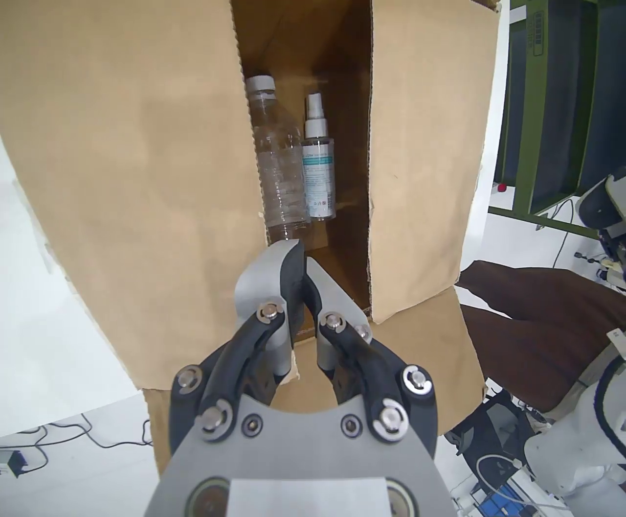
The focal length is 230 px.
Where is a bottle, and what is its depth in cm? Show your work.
Location: (318, 158)
Opposite edges: (316, 93), (320, 220)
Size in the image = sqrt((320 - 316)^2 + (220 - 93)^2) = 127 px
Real size: about 14.1 cm
Depth = focal length * real size / size in the image = 230 * 14.1 / 127 = 25.5 cm
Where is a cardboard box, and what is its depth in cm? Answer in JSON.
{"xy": [124, 119], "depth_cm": 10.6}
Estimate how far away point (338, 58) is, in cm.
22.7
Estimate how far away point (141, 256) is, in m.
0.132
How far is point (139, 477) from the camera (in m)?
1.166
